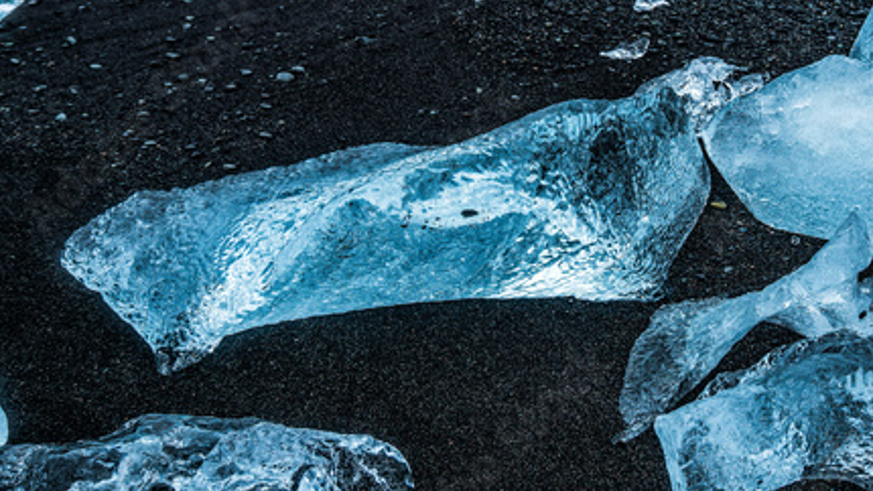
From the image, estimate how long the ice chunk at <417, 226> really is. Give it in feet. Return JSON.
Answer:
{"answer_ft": 2.5}
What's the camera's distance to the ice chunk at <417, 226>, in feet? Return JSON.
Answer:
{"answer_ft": 4.1}
